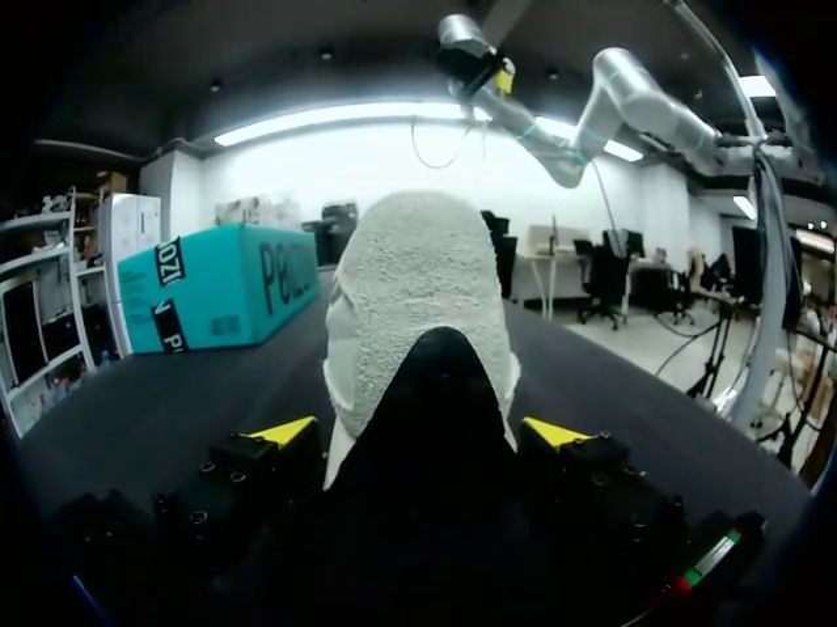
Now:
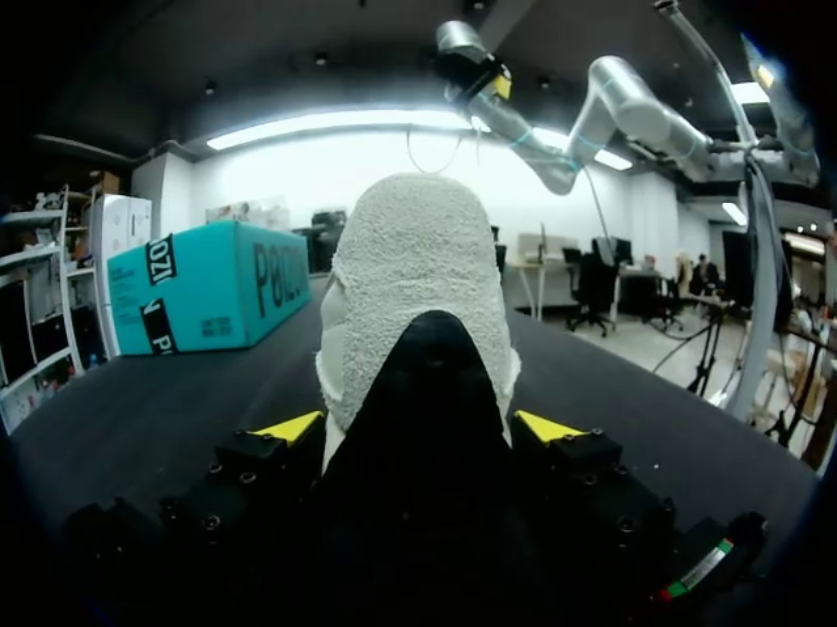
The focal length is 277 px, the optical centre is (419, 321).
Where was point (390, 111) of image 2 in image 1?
[399, 104]
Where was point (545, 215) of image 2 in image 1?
[554, 207]
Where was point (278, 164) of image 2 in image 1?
[287, 158]
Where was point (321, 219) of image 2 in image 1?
[331, 212]
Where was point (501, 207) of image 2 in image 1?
[509, 199]
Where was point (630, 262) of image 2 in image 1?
[642, 254]
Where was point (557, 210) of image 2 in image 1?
[565, 202]
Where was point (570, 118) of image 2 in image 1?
[577, 110]
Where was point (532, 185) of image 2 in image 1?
[540, 177]
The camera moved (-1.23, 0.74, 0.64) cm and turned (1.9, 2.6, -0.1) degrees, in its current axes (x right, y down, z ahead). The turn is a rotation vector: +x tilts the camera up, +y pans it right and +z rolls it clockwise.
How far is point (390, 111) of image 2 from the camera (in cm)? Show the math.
In image 1: (399, 104)
Lens distortion: too large to triangulate
Estimated depth ≈ 233.1 cm
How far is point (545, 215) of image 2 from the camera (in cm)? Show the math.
In image 1: (554, 207)
Lens distortion: too large to triangulate
Estimated depth ≈ 330.6 cm
